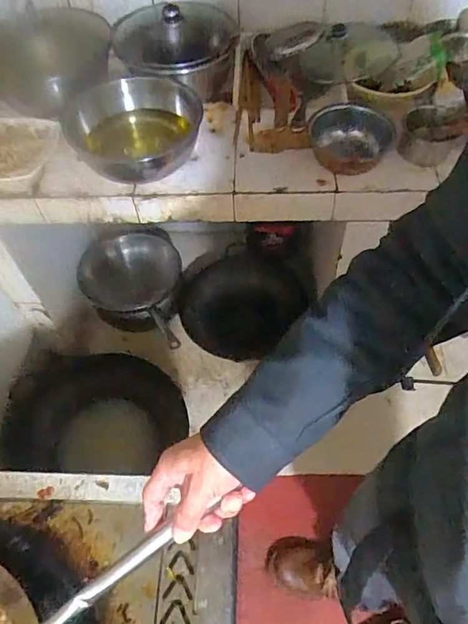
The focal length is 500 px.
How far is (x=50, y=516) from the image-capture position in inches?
26.80

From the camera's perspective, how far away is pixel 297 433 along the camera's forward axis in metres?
0.429

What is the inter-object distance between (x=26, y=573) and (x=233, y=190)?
2.348 ft

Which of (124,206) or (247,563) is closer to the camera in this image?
(124,206)

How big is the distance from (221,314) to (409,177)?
79.9 centimetres

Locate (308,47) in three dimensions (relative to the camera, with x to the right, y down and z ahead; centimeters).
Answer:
(16.5, -58.5, 110.8)

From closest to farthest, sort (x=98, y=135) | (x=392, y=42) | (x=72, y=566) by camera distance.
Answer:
(x=72, y=566) < (x=98, y=135) < (x=392, y=42)

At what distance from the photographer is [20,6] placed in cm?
102.8

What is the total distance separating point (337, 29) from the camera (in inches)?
45.05

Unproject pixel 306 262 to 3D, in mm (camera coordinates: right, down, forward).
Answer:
(254, -173, 1749)

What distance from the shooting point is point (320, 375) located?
0.415 meters

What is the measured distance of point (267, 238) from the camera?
172.9 centimetres

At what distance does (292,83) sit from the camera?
1070 mm

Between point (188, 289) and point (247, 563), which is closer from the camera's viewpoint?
point (247, 563)

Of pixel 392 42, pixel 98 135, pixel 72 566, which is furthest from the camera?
pixel 392 42

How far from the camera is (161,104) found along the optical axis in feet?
3.486

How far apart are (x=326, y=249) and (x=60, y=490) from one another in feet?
4.126

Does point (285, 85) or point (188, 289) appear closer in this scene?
point (285, 85)

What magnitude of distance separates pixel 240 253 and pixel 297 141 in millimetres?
655

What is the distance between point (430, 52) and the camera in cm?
105.0

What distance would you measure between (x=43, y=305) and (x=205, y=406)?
21.62 inches

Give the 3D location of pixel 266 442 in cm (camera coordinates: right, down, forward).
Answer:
(2.8, 11.1, 42.6)

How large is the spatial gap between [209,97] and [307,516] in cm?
103.8
